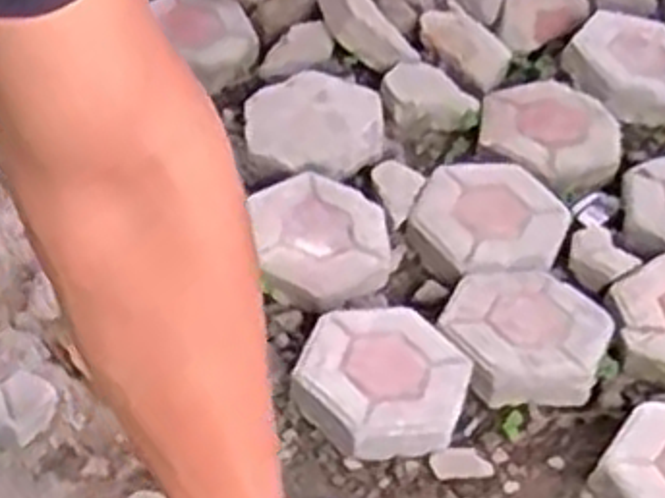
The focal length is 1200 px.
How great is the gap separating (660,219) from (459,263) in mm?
277

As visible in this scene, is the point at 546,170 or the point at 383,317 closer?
the point at 383,317

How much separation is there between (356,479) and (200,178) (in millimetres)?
1025

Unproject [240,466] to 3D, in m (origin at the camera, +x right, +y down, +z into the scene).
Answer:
(-0.036, 0.086, 0.470)

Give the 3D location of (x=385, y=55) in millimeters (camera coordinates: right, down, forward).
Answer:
(75, -287, 1818)

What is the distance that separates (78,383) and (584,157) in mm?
795

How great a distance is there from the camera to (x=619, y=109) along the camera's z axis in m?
1.803

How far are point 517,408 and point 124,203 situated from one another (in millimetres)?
1119

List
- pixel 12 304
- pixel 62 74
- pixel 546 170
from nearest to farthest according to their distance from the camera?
pixel 62 74, pixel 12 304, pixel 546 170

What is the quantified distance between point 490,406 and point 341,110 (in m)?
0.496

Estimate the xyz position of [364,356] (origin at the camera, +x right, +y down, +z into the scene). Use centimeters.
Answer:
(3.6, 12.9, 145.4)

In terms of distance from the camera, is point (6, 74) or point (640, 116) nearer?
point (6, 74)

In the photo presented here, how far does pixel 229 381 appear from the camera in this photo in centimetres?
44.6

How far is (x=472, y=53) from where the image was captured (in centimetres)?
186.3

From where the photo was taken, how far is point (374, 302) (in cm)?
155.1

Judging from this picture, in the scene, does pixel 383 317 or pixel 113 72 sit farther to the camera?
pixel 383 317

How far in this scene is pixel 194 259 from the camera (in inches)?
16.26

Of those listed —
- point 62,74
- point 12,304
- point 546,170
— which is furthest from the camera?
point 546,170

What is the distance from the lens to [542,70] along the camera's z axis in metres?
1.869

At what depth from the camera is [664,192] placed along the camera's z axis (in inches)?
67.50

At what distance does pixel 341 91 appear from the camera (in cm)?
175.3

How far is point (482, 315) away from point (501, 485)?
23.5 centimetres

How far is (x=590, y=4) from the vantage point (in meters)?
1.927
